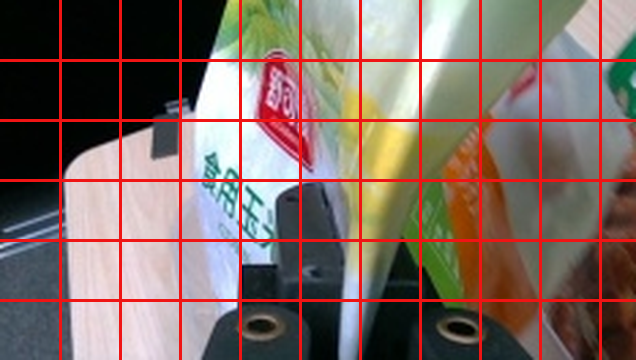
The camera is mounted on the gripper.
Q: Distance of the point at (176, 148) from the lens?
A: The point at (176, 148) sits 45.0 cm from the camera.
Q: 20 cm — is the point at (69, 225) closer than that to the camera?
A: no
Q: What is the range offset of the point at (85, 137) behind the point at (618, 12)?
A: Depth-wise, the point at (85, 137) exceeds the point at (618, 12) by 60.8 cm.
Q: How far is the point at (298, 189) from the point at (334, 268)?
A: The Euclidean distance from the point at (298, 189) to the point at (334, 268) measures 3.0 cm.
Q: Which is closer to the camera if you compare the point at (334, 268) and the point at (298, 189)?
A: Of the point at (334, 268) and the point at (298, 189), the shallower in depth is the point at (334, 268).
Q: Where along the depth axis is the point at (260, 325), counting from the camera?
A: In camera coordinates, the point at (260, 325) has a depth of 7.3 cm.
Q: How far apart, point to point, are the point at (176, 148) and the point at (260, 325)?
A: A straight line from the point at (176, 148) to the point at (260, 325) would be 39.3 cm long.
